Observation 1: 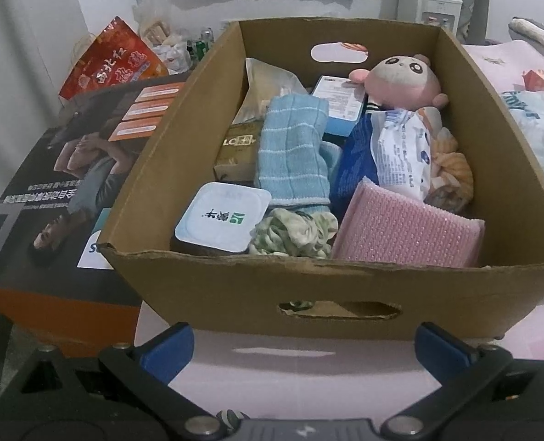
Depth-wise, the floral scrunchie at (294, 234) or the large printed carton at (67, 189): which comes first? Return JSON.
{"value": "floral scrunchie"}

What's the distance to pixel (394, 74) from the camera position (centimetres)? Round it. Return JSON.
{"value_cm": 36}

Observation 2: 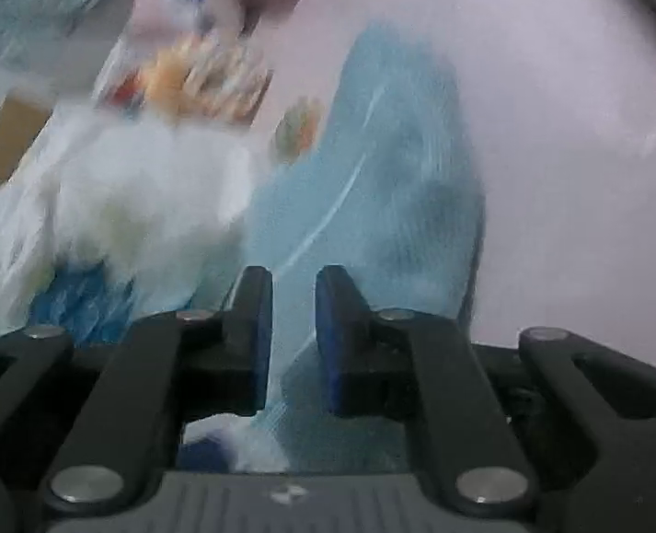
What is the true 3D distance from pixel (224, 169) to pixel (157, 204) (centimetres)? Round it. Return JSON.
{"value_cm": 3}

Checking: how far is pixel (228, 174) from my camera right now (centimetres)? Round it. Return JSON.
{"value_cm": 30}

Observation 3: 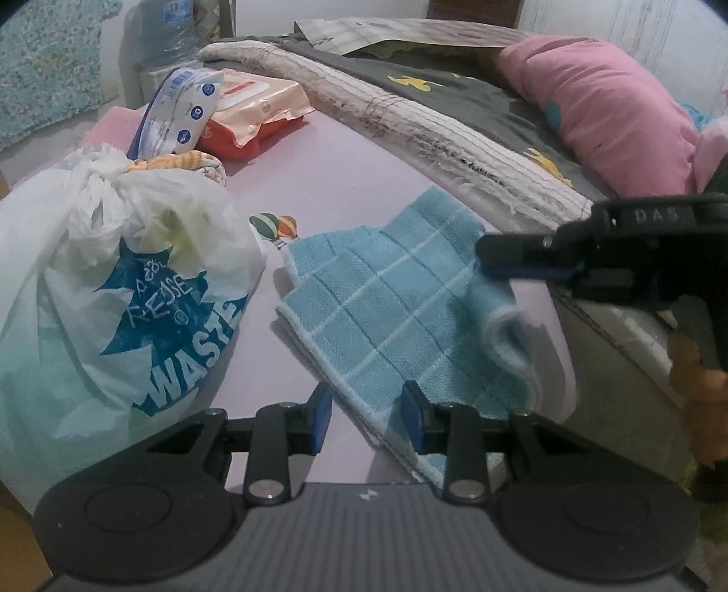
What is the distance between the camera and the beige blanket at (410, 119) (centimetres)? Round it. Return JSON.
{"value_cm": 31}

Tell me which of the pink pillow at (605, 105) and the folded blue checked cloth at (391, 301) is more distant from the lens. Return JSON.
{"value": "pink pillow"}

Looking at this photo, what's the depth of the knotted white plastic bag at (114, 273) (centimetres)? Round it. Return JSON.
{"value_cm": 11}

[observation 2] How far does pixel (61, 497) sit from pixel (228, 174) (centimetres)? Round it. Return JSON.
{"value_cm": 25}

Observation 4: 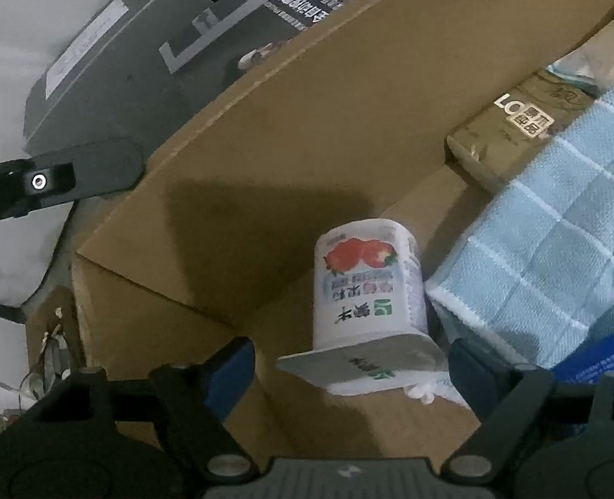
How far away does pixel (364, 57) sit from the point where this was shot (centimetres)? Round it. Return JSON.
{"value_cm": 16}

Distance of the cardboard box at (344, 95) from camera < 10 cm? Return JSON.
{"value": false}

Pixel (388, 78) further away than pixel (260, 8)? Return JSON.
{"value": false}

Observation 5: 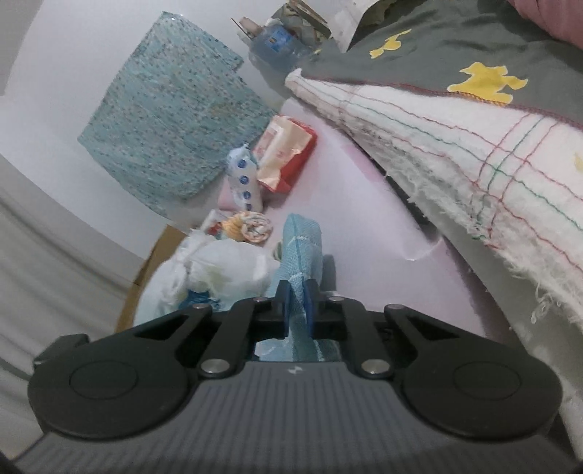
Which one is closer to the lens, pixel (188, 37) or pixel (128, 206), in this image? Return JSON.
{"value": "pixel (188, 37)"}

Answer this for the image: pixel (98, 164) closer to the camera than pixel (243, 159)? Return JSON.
{"value": false}

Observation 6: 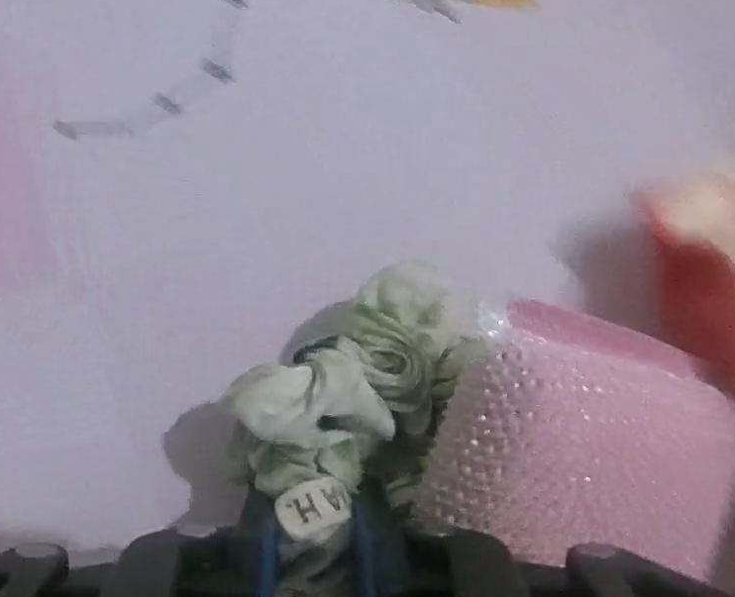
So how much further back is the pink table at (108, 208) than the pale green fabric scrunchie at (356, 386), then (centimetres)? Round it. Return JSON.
{"value_cm": 6}

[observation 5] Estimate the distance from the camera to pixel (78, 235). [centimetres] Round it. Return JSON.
{"value_cm": 147}

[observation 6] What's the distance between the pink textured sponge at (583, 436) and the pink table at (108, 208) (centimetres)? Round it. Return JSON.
{"value_cm": 14}

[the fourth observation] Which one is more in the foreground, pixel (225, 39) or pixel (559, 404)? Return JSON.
{"value": "pixel (559, 404)"}

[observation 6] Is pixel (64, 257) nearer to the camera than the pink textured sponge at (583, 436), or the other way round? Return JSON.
{"value": "pink textured sponge at (583, 436)"}

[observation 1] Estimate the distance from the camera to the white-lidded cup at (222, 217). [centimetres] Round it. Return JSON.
{"value_cm": 25}

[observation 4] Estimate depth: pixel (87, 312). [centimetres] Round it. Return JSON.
{"value_cm": 15}

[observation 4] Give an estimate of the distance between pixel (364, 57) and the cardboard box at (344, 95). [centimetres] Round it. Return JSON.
{"value_cm": 2}

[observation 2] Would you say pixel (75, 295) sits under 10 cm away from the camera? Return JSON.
{"value": false}

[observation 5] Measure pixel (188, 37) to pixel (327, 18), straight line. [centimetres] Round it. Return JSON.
{"value_cm": 95}

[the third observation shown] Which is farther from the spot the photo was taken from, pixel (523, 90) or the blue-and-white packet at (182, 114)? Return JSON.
{"value": "pixel (523, 90)"}

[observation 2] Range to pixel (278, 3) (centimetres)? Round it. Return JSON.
{"value_cm": 37}

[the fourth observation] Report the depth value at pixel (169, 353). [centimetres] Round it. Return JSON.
{"value_cm": 19}

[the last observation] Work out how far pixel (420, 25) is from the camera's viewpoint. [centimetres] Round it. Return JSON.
{"value_cm": 21}

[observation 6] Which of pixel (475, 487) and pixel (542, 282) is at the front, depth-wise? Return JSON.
{"value": "pixel (475, 487)"}

